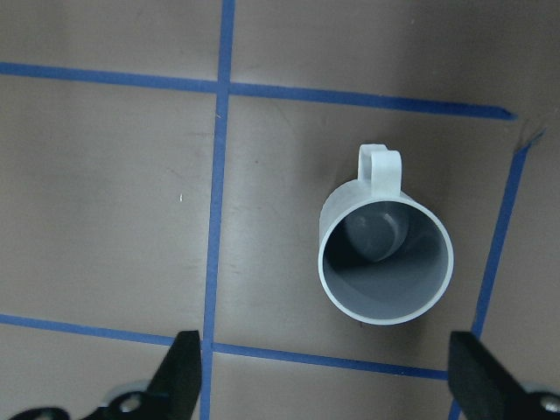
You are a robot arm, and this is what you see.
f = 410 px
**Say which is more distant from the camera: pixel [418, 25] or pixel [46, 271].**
pixel [46, 271]

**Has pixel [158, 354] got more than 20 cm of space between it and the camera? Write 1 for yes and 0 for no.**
1

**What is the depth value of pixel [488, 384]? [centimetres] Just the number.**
10.9

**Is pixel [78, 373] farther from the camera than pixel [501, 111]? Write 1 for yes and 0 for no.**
1

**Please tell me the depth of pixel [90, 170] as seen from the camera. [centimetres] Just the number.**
35.4

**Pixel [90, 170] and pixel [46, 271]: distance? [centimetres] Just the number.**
11.2

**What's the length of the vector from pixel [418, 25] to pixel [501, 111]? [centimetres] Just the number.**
9.3

